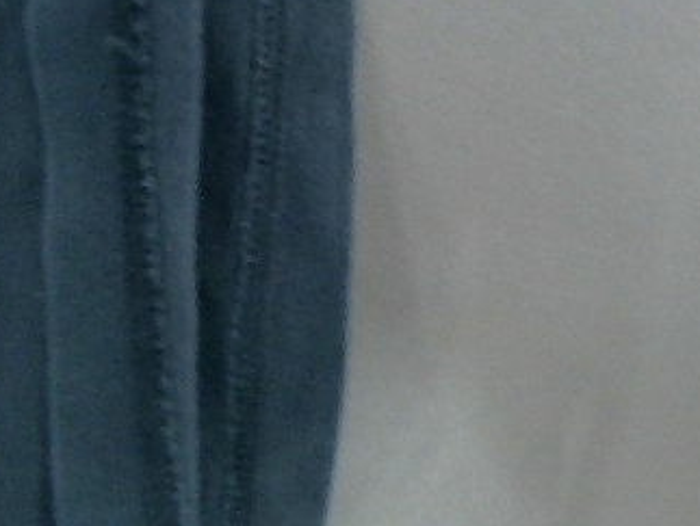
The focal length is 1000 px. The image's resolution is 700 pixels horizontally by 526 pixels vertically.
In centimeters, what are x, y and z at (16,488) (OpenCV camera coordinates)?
(-6.1, 4.1, 18.7)

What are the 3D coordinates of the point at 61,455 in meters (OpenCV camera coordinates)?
(-0.052, 0.035, 0.183)

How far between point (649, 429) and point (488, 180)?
61 mm

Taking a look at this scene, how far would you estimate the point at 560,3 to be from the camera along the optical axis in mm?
192

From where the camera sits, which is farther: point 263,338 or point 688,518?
point 688,518

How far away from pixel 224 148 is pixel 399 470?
74mm

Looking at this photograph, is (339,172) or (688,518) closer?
(339,172)

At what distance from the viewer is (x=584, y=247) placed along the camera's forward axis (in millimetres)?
200

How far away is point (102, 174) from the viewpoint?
0.578 feet

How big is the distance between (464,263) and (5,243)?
0.284ft

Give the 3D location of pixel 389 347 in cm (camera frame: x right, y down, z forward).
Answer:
(0.8, 1.7, 19.9)

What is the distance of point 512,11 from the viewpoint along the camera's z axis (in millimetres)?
192

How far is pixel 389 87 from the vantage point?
0.192 metres

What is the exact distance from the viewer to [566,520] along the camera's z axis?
0.208 metres

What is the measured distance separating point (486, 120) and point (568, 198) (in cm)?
2.3

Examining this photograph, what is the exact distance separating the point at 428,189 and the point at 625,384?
0.187ft

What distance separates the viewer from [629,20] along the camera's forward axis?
194 mm

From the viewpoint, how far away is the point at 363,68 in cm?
19.1

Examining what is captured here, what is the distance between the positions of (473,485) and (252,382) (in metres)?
0.052

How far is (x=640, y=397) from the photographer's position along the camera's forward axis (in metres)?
0.205

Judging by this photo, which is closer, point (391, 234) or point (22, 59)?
point (22, 59)
